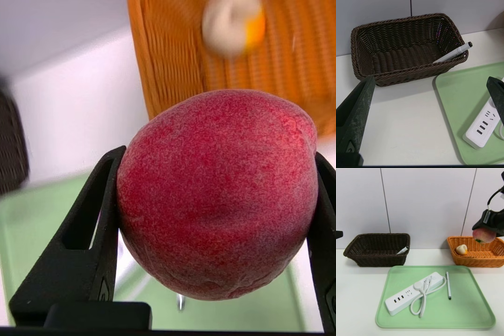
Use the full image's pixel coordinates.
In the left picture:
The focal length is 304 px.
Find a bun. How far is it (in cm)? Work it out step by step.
Position in the image: (232, 23)
Edges: (202, 29), (264, 29)
Apparent size = 264 − 202 = 62 px
True size ≈ 6.2 cm
Distance = focal length × true size ÷ apparent size = 304 × 6.2 ÷ 62 = 30.4 cm
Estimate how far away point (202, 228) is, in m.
0.085
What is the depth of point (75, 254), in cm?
7.8
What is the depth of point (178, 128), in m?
0.093
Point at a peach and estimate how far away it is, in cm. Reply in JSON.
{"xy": [218, 191], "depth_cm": 8.3}
